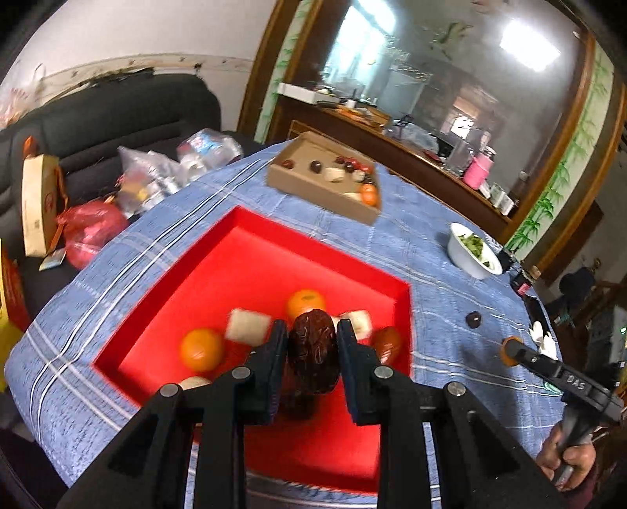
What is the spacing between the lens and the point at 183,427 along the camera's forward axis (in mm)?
57

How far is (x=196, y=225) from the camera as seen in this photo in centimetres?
26.8

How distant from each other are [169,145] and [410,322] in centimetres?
107.7

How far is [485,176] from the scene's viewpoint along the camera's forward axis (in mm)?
715

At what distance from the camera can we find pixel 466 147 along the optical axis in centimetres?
71.8

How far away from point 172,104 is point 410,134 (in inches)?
42.71

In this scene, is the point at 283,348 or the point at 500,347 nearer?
the point at 283,348

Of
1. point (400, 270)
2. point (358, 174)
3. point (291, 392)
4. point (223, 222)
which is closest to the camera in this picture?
point (291, 392)

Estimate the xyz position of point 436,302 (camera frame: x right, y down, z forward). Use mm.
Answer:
(187, 58, 325)

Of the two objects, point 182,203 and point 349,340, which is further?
point 182,203

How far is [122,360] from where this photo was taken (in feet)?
0.45

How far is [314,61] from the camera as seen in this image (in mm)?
922

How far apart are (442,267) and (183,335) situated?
0.42 meters

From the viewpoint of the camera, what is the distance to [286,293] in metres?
0.25

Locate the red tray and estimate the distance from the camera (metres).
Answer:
(243, 251), 0.272 metres

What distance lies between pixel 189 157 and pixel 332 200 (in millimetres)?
706

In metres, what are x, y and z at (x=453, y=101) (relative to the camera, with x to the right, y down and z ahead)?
(0.615, -0.704, 0.739)

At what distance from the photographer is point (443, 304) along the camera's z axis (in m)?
0.33
